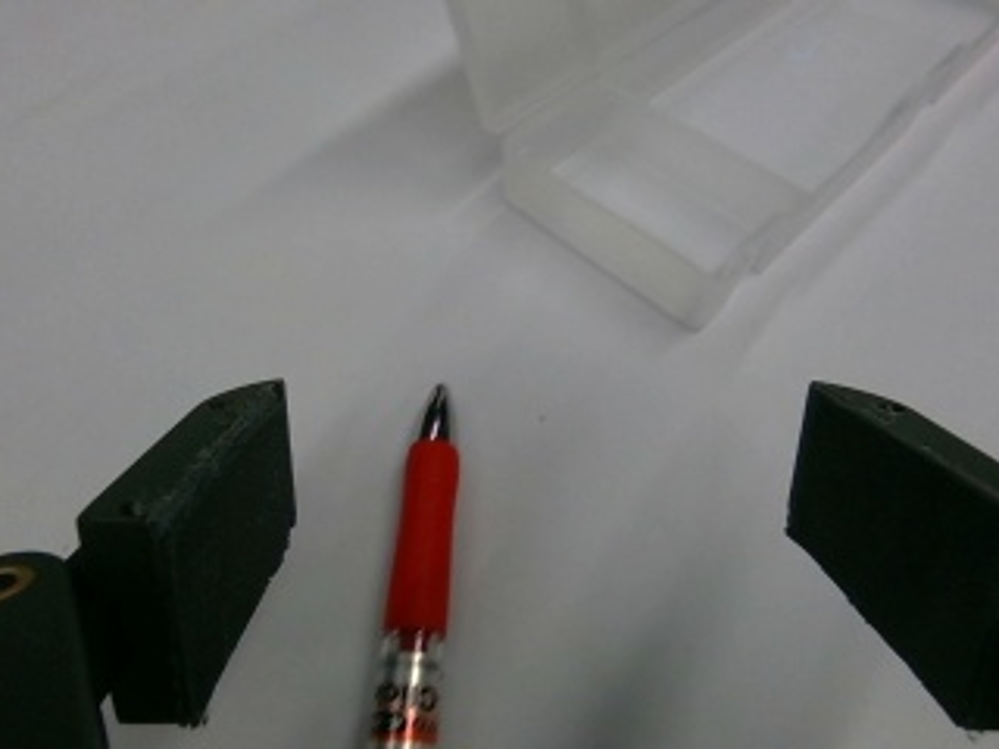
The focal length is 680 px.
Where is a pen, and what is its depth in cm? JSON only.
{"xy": [407, 694], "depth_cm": 11.8}
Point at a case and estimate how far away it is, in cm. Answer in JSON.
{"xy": [691, 117], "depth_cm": 22.3}
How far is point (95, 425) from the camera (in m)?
0.160
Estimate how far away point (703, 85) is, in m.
0.232
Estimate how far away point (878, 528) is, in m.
0.082
